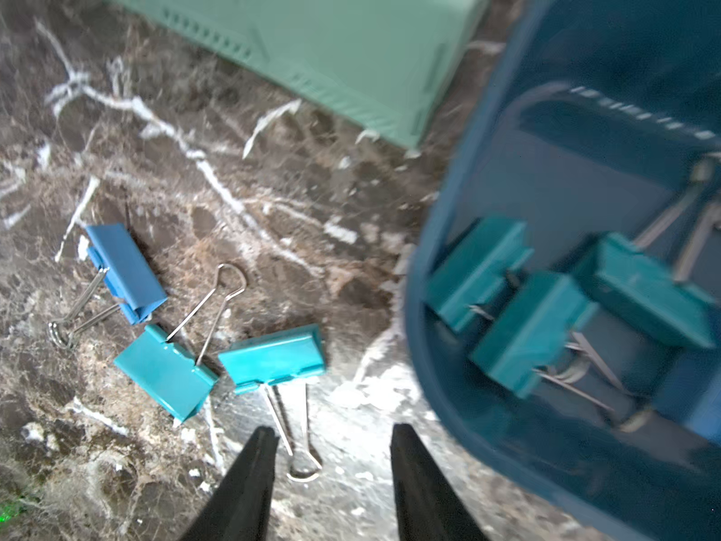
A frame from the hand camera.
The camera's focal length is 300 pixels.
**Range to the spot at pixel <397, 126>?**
around 15 centimeters

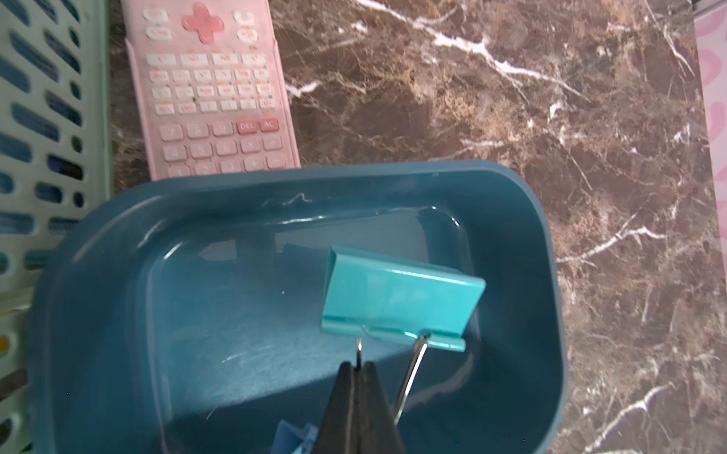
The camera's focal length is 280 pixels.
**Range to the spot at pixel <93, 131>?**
around 14 centimeters

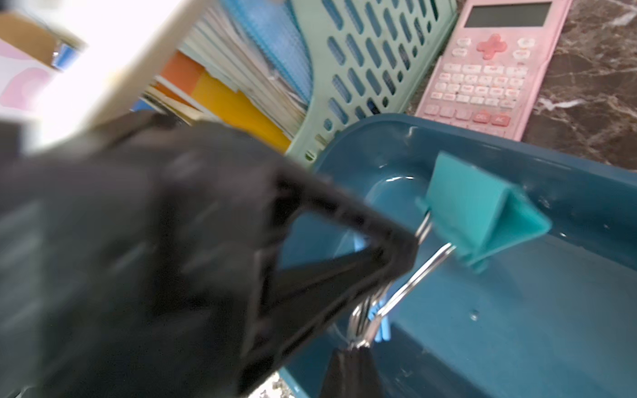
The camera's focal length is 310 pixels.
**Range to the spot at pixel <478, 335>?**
around 18 centimeters

